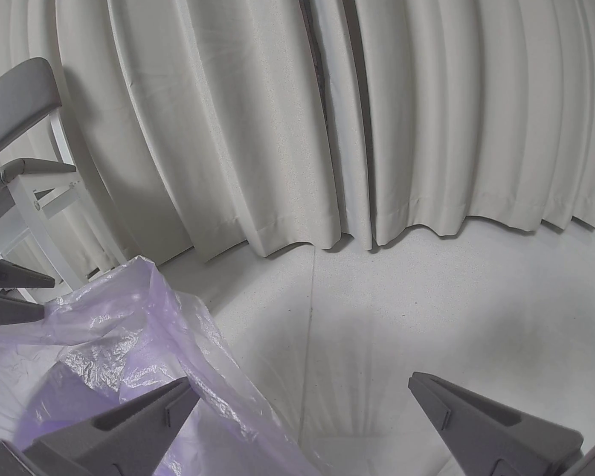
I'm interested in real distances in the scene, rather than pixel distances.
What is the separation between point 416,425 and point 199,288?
22.61 inches

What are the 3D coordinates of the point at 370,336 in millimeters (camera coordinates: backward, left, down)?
(-347, -128, 169)

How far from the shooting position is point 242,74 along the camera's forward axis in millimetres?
412

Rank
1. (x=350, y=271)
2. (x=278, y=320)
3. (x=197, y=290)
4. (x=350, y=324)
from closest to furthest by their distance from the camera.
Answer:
1. (x=350, y=324)
2. (x=278, y=320)
3. (x=350, y=271)
4. (x=197, y=290)

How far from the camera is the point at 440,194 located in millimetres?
479

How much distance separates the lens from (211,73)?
38.0cm

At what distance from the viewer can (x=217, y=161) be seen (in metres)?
0.58

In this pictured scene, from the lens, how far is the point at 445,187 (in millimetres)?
460

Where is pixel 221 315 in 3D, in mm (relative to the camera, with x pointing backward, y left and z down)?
(-464, 175, 172)

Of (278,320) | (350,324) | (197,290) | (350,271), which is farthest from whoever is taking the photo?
(197,290)

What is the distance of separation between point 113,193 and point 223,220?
355 mm

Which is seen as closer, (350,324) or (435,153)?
(350,324)

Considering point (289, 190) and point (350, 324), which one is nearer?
point (350, 324)

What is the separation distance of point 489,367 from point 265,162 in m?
0.60

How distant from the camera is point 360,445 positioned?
20.3 cm

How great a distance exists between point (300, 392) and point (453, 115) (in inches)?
23.98

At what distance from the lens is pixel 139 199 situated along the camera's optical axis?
1.957 ft

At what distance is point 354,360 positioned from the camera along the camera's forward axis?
315 mm

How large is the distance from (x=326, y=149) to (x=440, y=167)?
0.27m

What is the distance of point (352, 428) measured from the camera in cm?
22.5

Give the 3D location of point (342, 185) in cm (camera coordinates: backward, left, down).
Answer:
(-50.5, -10.3, -12.2)

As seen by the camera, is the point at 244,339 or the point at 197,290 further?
the point at 197,290

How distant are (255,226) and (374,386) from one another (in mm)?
434
